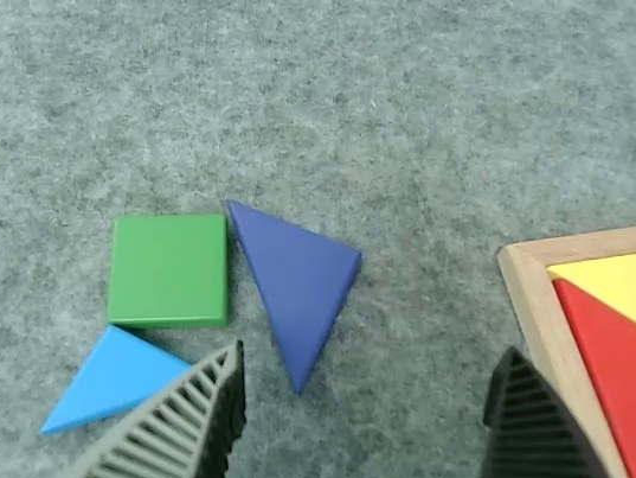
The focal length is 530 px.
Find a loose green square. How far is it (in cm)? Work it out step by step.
Location: (167, 269)
Edge pixels: (109, 271), (229, 271)
Size in pixels = 229 - 109 = 120 px
Actual size ≈ 3.5 cm
Distance = focal length * actual size / size in pixels = 530 * 3.5 / 120 = 15.5 cm
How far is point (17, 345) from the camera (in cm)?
15.9
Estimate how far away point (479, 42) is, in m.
0.227
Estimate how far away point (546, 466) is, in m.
0.089
